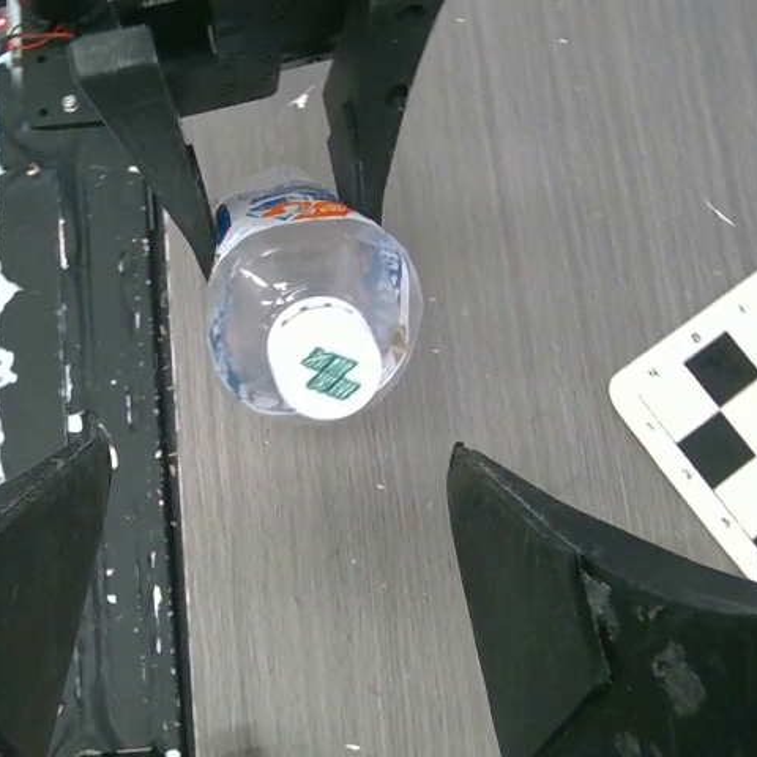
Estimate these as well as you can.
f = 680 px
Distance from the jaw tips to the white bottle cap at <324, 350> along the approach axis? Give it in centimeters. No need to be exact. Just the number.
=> 4
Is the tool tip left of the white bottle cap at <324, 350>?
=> yes
